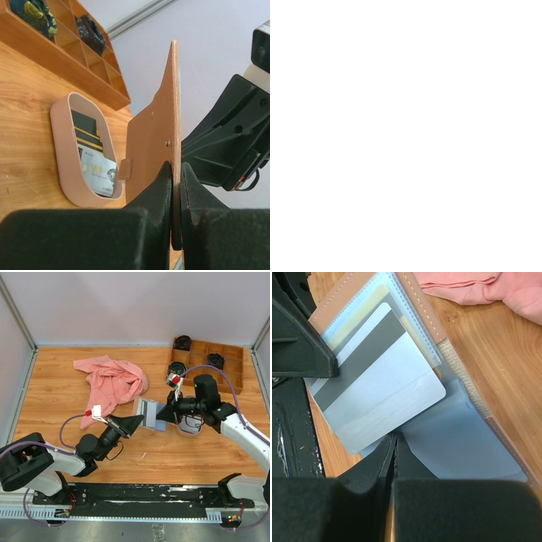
<question>How far is the spot at column 108, row 174 from where the picture was taken (mm)?</question>
<answer>411</answer>
<question>which one is more distant the spot at column 55, row 64 or the tan-brown folding card holder located at column 153, row 135</question>
<answer>spot at column 55, row 64</answer>
<question>Which of these two is further from the camera: the spot at column 185, row 154, the spot at column 196, row 114?</question>
<answer>spot at column 196, row 114</answer>
<question>whats closer to the camera the spot at column 87, row 53 or the spot at column 196, row 53</question>
<answer>spot at column 87, row 53</answer>
<question>How far back from the lens is the spot at column 60, row 177 (mm)?</question>
<answer>362</answer>
<question>Estimate, in the real 3D scene, the distance from the spot at column 185, row 154 to the tan-brown folding card holder located at column 153, row 135. Give it in mm.</question>
<answer>47</answer>
